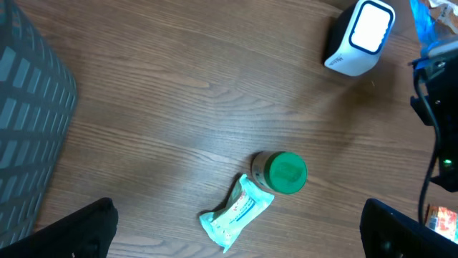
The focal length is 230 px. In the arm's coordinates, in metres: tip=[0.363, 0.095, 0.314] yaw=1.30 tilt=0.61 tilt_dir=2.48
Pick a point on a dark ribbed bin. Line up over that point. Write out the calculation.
Dark ribbed bin: pixel (39, 97)
Where the gripper would land: (182, 166)
Gap right in the picture: about -0.164 m
Gap up in the picture: about 0.083 m
Picture right, in the arm's axes = (cos(yaw), sin(yaw)) = (cos(1.30), sin(1.30)) = (0.267, 0.964)
Picture up, in the arm's axes = (-sin(yaw), cos(yaw)) = (-0.964, 0.267)
Move = gap right * picture right + gap up * picture up = -0.164 * (0.267, 0.964) + 0.083 * (-0.964, 0.267) = (-0.124, -0.136) m
Target = tip + move = (0.363, 0.095) + (-0.124, -0.136) = (0.239, -0.041) m
Distance to move = sqrt((-0.124)^2 + (-0.136)^2) = 0.184 m
Already lined up (within 0.02 m)? 0.184 >= 0.02, so no
